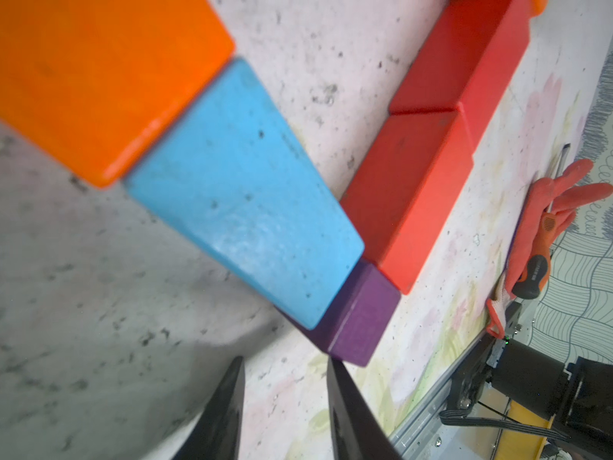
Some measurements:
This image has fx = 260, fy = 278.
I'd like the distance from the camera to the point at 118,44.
about 34 mm
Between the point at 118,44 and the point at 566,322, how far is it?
about 796 mm
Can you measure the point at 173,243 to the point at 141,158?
about 34 mm
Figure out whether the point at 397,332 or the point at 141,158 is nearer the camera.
the point at 141,158
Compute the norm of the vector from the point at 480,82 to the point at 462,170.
about 30 mm
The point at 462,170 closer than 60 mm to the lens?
no
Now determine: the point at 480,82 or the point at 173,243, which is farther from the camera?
the point at 480,82
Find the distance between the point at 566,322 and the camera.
about 571 mm
